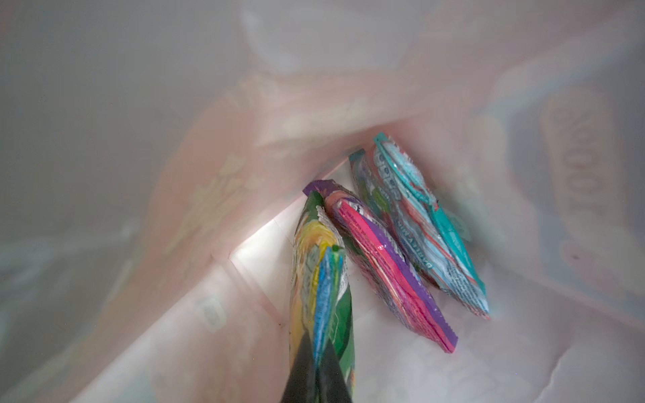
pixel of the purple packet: (384,272)
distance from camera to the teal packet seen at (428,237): 18.2 centimeters
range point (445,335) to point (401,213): 9.8 centimeters
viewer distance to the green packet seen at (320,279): 9.3 centimeters
